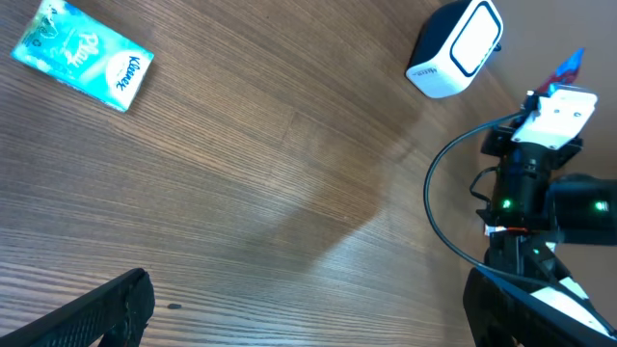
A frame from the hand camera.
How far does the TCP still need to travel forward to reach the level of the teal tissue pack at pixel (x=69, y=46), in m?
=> 0.166 meters
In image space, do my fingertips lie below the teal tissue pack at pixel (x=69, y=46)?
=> yes
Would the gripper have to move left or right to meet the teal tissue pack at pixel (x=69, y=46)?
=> left
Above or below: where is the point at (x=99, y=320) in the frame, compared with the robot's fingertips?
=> below
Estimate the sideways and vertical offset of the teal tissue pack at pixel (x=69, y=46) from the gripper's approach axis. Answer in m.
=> 0.170 meters left, 0.057 meters up
